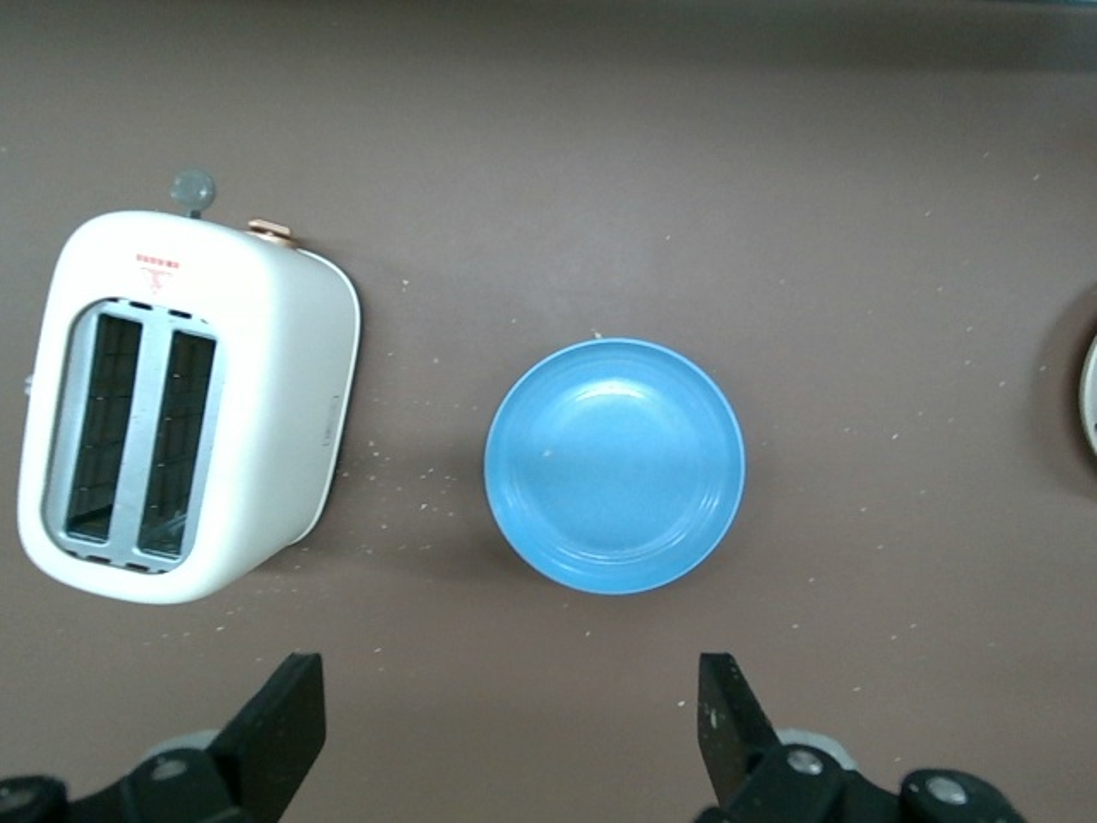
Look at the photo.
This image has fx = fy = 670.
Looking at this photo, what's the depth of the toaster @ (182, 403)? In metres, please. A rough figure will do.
That's 0.38 m.

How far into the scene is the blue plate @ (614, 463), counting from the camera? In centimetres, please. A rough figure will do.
It's roughly 52 cm from the lens.

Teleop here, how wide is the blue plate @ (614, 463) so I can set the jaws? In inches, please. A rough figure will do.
I'd say 8 in.

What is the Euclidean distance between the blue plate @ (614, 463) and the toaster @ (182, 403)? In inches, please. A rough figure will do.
I'd say 12 in.

